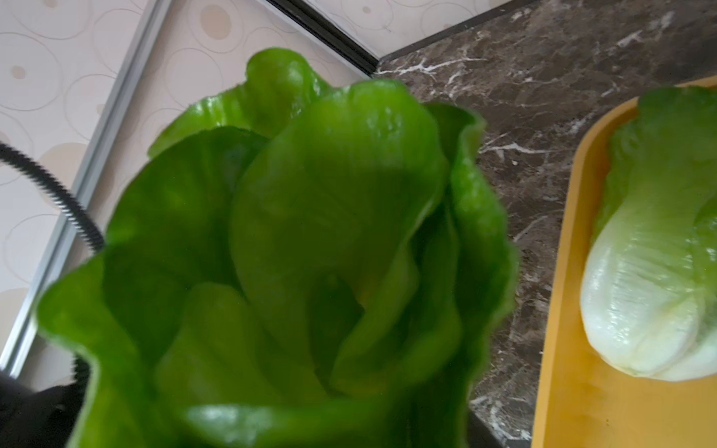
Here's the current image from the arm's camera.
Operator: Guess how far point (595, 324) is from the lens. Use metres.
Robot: 0.26
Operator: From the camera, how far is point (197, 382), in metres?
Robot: 0.06
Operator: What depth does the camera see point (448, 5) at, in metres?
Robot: 0.58
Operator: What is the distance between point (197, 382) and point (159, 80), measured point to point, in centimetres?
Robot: 63
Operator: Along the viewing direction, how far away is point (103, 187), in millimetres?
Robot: 513
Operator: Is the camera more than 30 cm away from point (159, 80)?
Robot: yes
